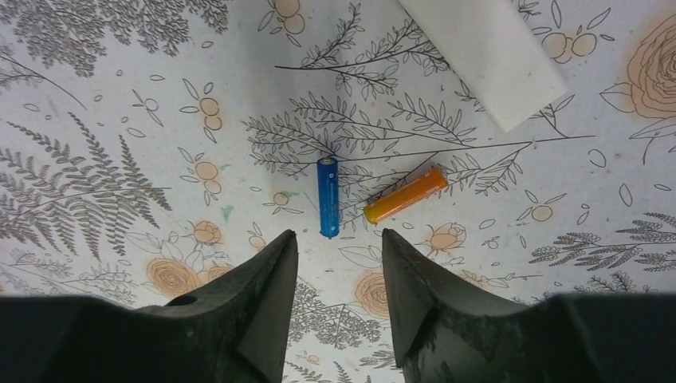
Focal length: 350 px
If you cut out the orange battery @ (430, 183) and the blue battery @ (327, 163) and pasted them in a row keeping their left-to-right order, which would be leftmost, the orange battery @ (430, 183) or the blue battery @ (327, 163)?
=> The blue battery.
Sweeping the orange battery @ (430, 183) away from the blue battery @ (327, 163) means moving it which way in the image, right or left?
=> Right.
